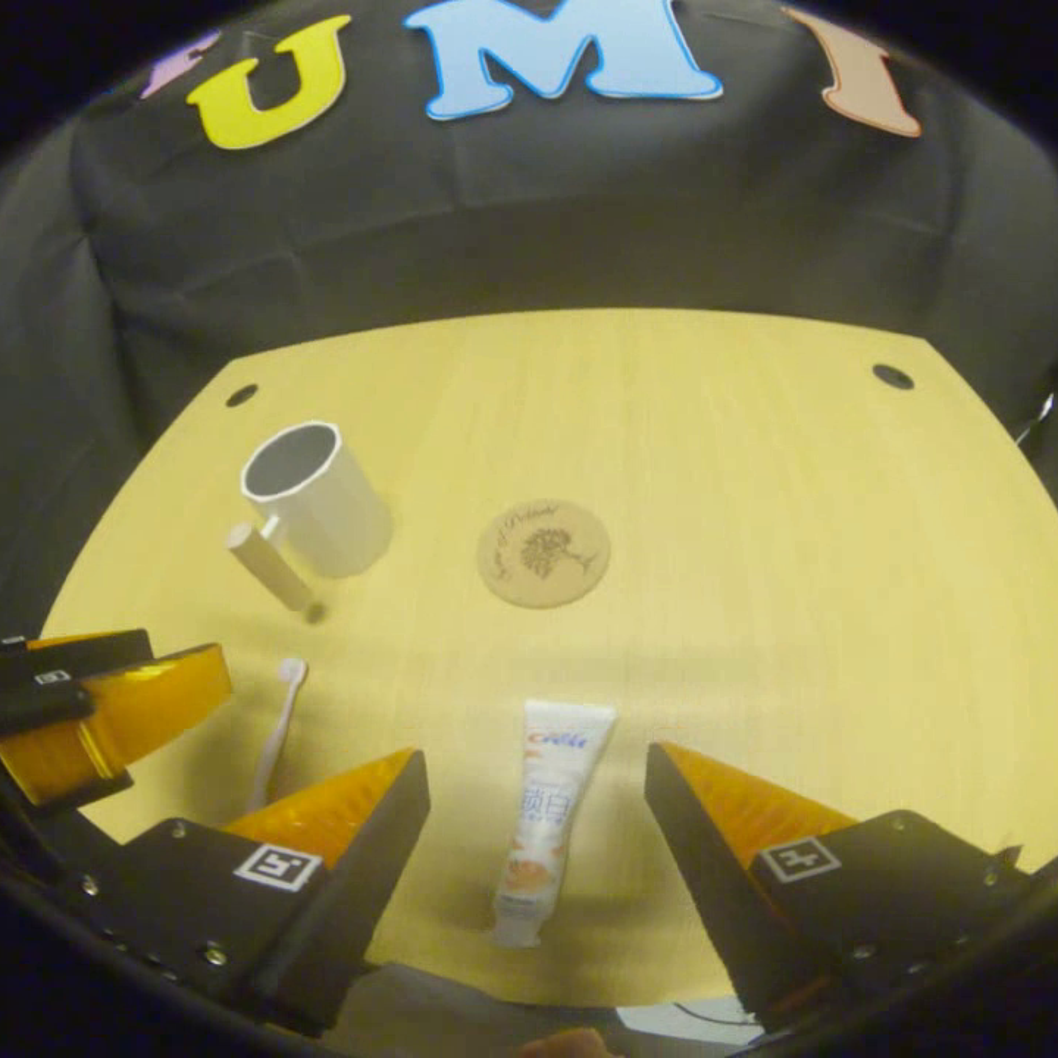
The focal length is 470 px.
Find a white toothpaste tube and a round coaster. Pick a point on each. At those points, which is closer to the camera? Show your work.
White toothpaste tube: at (566, 729), depth ≈ 21.8 cm
Round coaster: at (545, 538), depth ≈ 33.5 cm
Depths: 21.8 < 33.5
Closer: white toothpaste tube
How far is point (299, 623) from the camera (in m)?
0.316
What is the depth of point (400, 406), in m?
0.477
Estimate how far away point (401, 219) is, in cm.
48.1
